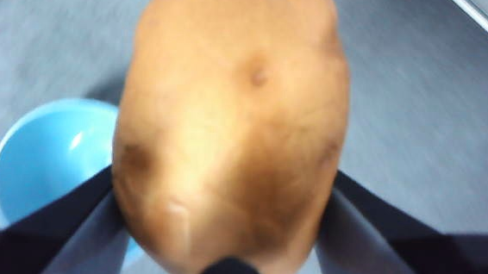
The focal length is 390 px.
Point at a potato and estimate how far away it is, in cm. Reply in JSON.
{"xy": [232, 122], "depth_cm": 7.6}
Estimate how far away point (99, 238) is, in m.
0.092
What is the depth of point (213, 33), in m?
0.079
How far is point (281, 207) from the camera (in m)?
0.078
